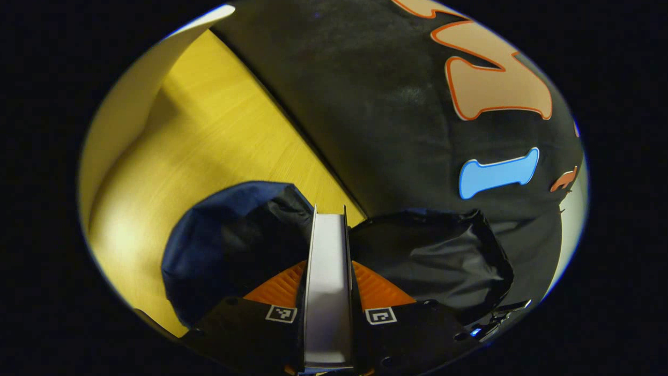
Give me the depth of the yellow wooden table located at (220, 135). Give it in millimeters. Reply in plain English.
About 211 millimeters from the camera.
At what distance from the camera does the book located at (328, 248) appear? Give it in millimeters. Reply in plain English.
Close to 137 millimeters.
what's the real distance the book located at (328, 248) to the yellow wooden table located at (220, 135)
Give it in millimeters. Reply in plain English.
Somewhere around 238 millimeters.
How far does the camera sit from pixel (321, 266)? Give it in millimeters. Reply in plain English.
119 millimeters from the camera.
